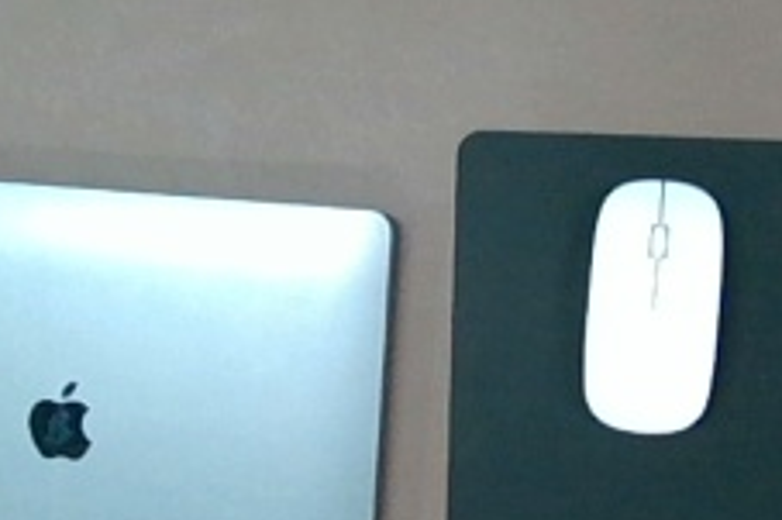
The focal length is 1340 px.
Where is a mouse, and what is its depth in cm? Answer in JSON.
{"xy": [659, 229], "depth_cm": 60.1}
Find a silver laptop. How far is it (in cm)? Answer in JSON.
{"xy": [56, 408], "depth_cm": 62.9}
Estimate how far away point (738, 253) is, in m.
0.609
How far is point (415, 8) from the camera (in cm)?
60.6
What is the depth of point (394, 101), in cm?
61.1
